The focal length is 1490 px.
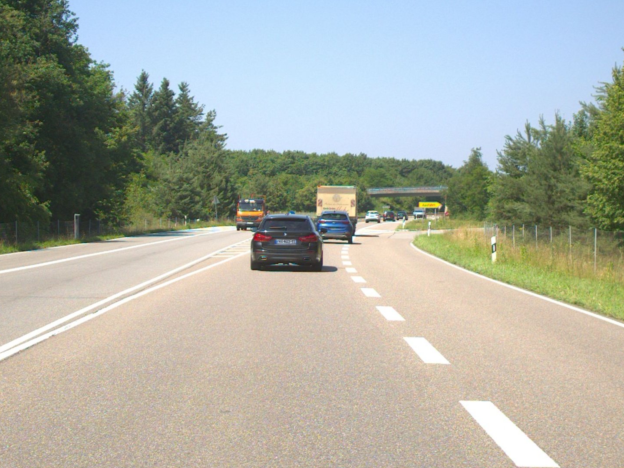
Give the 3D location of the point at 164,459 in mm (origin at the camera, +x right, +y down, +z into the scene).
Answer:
(-895, 1358, 9028)

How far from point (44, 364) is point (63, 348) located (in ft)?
5.35

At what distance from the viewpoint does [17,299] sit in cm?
2403

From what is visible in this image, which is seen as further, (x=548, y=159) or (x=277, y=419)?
(x=548, y=159)

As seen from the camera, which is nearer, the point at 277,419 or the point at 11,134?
the point at 277,419

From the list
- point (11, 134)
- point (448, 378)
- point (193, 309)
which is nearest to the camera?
point (448, 378)

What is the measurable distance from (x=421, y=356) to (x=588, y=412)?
13.6ft

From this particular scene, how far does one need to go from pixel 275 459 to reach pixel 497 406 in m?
3.10

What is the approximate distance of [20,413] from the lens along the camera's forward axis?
11006 millimetres

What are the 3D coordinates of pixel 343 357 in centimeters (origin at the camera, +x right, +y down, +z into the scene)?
(32, 125, 1528)

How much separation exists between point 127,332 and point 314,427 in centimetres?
791

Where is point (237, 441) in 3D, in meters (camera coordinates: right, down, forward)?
(-0.49, 1.34, 9.67)

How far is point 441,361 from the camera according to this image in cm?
1495

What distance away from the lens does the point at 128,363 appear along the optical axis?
47.4 ft

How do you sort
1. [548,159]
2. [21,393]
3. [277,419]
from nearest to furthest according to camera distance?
[277,419] → [21,393] → [548,159]

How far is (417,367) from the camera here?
14556 mm

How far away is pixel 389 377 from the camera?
13.4m

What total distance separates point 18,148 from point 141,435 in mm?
58610

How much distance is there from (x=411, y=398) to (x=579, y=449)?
2.59 metres

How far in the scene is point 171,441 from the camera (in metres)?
9.67

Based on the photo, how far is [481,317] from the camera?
21745 mm

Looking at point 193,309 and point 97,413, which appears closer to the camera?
point 97,413

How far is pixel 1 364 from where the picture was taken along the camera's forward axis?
1423 cm
